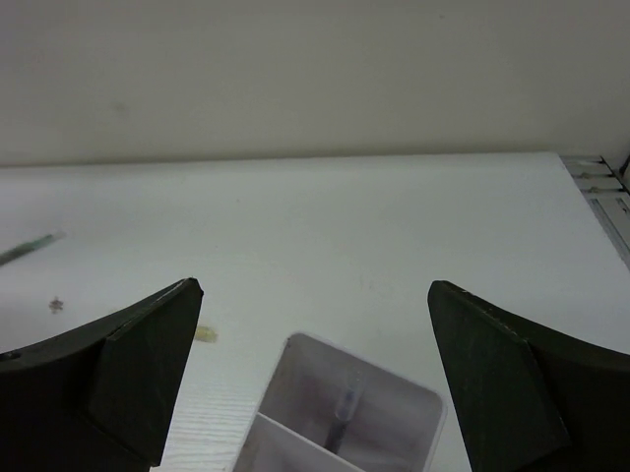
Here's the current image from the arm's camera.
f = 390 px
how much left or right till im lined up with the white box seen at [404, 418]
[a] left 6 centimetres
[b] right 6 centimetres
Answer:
b
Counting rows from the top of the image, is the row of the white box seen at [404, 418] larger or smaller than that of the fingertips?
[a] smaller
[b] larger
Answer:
b
